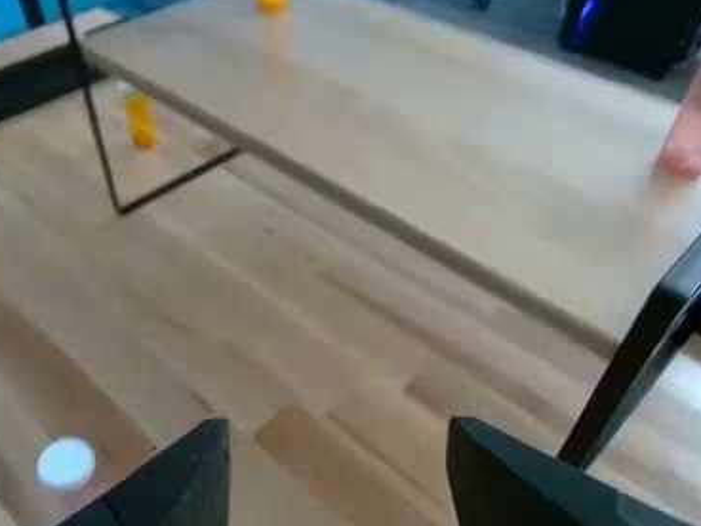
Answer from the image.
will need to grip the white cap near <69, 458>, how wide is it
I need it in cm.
2.8

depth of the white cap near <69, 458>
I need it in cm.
30.4

